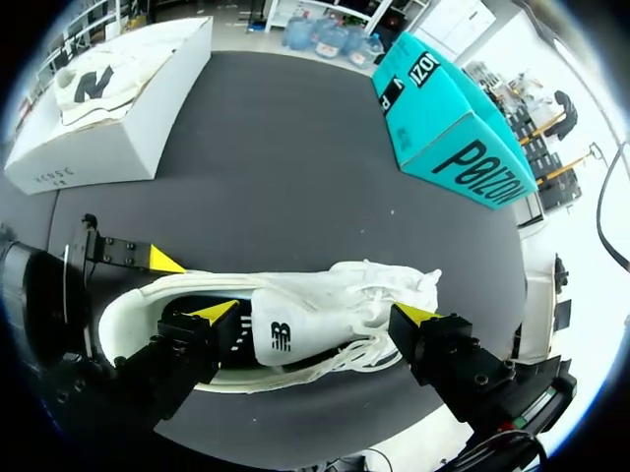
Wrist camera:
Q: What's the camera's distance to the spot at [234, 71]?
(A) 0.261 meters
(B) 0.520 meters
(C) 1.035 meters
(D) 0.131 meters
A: A
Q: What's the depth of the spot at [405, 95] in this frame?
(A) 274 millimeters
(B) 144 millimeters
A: A
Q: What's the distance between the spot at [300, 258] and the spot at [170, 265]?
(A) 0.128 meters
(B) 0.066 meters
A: A
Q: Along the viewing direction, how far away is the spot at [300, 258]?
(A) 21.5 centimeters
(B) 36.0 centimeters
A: A
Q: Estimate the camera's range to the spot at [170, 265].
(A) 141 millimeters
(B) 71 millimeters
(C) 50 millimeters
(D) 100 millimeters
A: A
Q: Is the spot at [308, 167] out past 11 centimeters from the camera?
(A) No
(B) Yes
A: B
